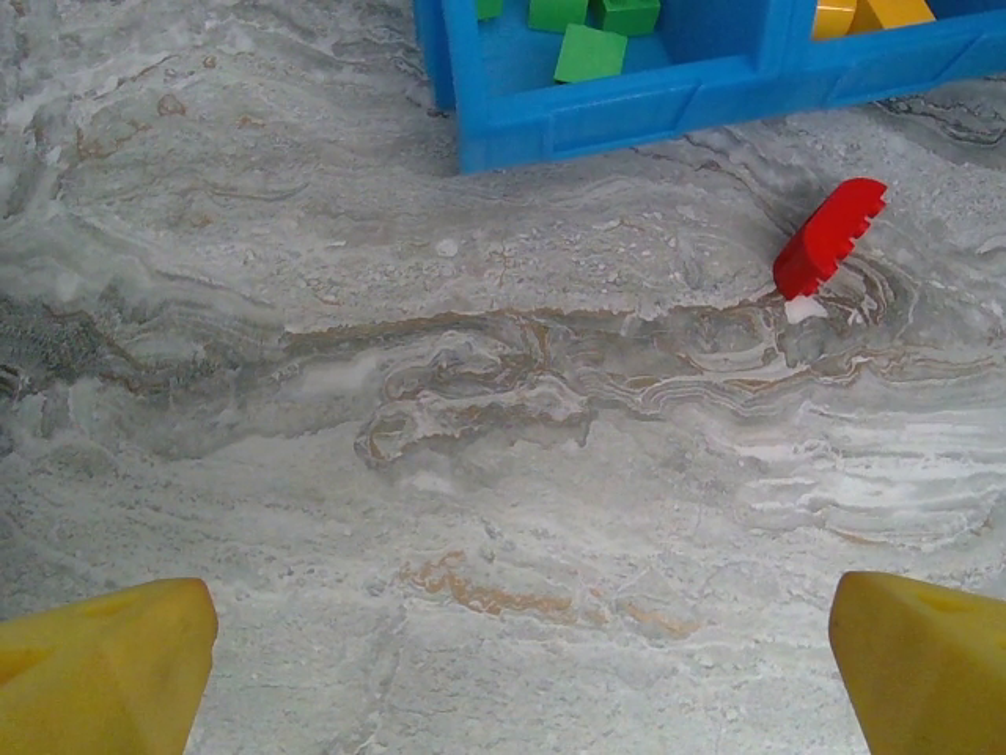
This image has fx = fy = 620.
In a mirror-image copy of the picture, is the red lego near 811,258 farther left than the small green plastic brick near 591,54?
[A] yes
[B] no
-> A
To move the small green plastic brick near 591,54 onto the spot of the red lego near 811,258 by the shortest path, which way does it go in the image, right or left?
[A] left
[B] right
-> B
